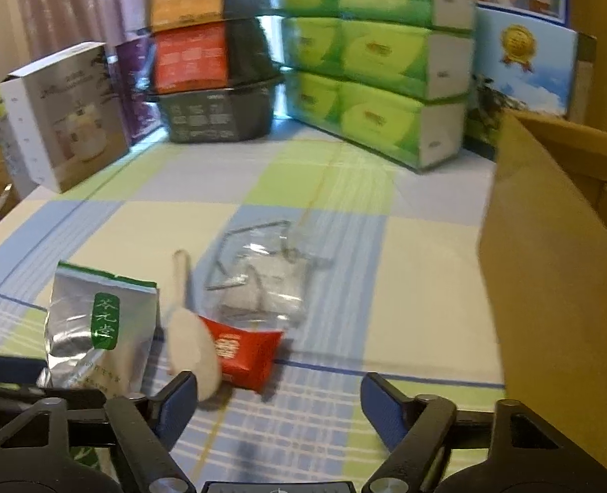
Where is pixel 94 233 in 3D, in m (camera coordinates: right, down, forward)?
(-0.221, -0.018, 0.358)

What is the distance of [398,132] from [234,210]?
204 millimetres

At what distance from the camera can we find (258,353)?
0.213m

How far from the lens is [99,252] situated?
13.05 inches

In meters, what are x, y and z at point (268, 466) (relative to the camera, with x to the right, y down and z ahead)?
(-0.017, 0.115, 0.173)

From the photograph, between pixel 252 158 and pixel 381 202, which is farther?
pixel 252 158

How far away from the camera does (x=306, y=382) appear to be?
216 millimetres

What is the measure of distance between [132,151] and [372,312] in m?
0.456

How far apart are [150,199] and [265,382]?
10.88 inches

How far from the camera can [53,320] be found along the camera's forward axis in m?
0.176

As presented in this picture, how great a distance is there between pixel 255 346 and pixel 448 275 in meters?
0.162

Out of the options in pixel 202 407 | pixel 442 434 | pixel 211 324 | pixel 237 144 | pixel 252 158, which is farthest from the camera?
pixel 237 144

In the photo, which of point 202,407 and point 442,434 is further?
point 202,407

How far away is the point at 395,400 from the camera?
0.102 meters

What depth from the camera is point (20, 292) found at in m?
0.291

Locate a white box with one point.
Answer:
(63, 112)

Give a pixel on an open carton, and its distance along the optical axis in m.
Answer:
(581,303), 0.122 m

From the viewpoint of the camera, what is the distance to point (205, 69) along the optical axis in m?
0.441

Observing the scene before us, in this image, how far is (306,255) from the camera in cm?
31.0
